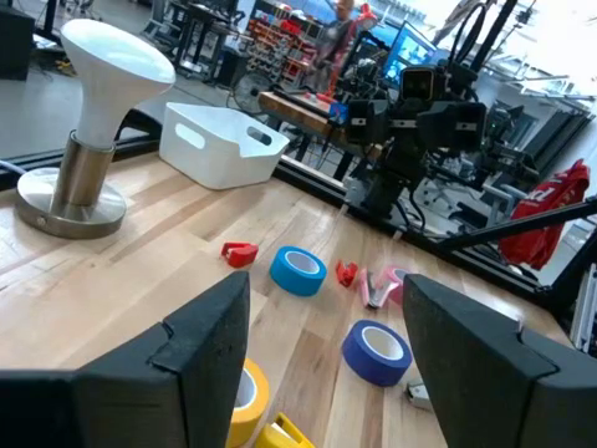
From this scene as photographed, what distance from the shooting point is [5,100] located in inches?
117.74

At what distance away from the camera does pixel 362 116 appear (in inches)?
23.24

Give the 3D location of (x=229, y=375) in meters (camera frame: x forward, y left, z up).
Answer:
(0.085, 0.015, -0.032)

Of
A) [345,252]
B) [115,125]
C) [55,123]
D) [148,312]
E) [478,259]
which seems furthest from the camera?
[55,123]

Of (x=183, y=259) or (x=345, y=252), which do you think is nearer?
(x=183, y=259)

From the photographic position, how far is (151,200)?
1.664 ft

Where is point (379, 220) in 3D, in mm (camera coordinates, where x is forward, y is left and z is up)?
(761, -152, 6)

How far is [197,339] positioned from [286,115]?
196.4 cm

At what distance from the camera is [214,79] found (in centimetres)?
551.2

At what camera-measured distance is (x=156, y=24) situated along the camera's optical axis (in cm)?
588.1

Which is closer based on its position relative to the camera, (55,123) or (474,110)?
(474,110)

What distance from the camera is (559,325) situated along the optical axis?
27.82 inches

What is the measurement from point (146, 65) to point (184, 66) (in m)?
5.94

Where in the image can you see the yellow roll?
[245, 392]

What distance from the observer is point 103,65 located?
1.021ft

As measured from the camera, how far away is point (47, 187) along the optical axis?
39.2cm

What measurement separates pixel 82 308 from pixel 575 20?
5.86m

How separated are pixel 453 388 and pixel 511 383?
0.78 inches
